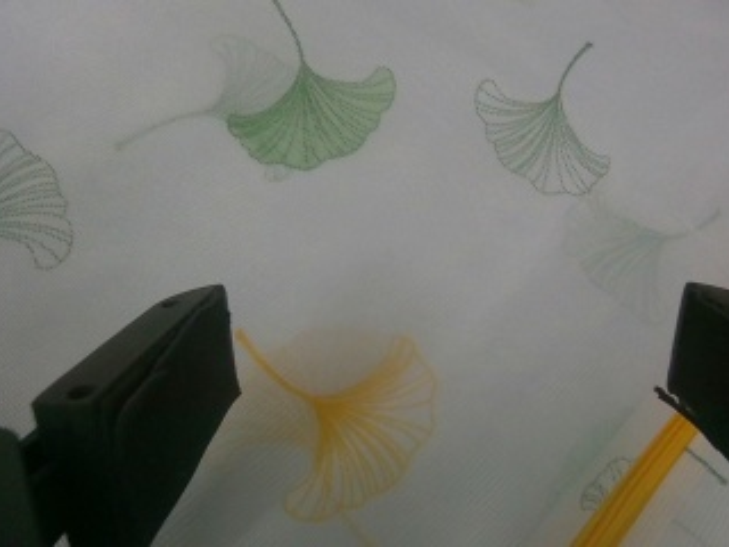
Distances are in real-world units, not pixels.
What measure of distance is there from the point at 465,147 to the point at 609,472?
114 mm

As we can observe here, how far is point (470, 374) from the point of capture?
5.79 inches

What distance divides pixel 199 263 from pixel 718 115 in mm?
201

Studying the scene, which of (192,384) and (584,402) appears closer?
(192,384)

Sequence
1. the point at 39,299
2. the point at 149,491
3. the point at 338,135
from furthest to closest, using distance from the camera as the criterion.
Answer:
the point at 338,135
the point at 39,299
the point at 149,491

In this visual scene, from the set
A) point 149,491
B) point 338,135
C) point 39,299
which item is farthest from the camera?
point 338,135

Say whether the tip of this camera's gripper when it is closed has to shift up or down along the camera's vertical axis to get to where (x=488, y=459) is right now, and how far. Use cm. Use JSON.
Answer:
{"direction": "down", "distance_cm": 4.7}

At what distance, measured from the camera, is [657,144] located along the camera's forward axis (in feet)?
0.583

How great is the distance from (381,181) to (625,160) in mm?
92

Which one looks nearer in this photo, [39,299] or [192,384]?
[192,384]

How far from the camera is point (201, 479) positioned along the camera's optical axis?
132mm

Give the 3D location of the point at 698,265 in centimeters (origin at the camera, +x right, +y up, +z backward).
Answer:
(11.9, 0.3, -16.7)

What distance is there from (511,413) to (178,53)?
0.155 m

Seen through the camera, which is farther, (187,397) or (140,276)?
(140,276)

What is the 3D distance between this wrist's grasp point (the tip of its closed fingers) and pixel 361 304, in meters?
0.041

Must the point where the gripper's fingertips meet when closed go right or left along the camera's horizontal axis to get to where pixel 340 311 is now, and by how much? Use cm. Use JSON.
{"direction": "left", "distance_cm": 2.5}

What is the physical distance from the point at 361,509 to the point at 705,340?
9.6 cm

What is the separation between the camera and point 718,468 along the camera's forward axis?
0.489 ft

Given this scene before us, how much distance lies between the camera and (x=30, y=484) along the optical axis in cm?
5.9

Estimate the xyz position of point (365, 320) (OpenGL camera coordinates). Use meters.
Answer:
(0.001, -0.014, -0.148)

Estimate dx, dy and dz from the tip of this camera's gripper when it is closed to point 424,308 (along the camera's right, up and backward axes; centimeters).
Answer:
(0.0, -0.3, -3.8)

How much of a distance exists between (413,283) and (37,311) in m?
0.104

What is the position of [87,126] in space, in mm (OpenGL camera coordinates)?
(-82, 44, -154)

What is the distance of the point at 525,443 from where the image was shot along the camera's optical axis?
0.472 ft

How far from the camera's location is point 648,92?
0.602ft

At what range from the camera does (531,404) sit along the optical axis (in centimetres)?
14.7

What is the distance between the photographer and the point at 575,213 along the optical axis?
166 mm
